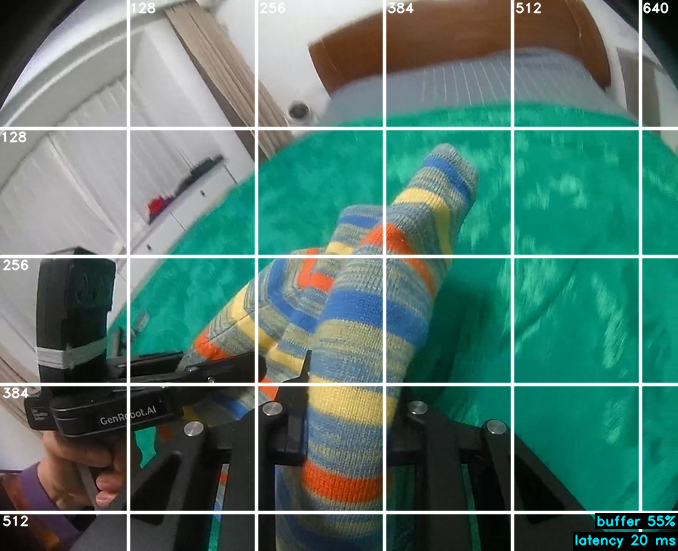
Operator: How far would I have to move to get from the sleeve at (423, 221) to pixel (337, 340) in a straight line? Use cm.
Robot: 5.7
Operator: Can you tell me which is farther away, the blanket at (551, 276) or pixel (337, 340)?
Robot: blanket at (551, 276)
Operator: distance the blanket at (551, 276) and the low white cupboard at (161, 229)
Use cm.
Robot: 206.0
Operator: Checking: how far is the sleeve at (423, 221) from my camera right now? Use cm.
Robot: 9.7
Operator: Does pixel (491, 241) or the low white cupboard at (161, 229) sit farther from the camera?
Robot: low white cupboard at (161, 229)
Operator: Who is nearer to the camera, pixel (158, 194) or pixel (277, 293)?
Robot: pixel (277, 293)
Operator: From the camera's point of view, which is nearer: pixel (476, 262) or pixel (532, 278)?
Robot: pixel (532, 278)
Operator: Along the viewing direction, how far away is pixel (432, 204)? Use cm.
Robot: 9.9
